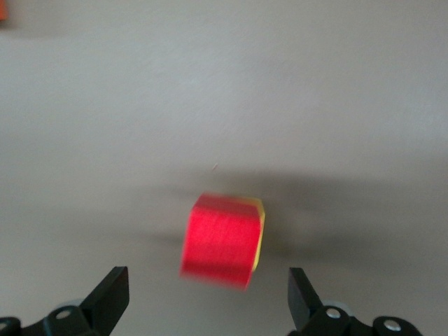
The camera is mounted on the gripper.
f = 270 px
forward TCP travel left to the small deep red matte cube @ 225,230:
1.0 in
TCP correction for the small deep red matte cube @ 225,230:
right by 0.4 in, up by 0.7 in
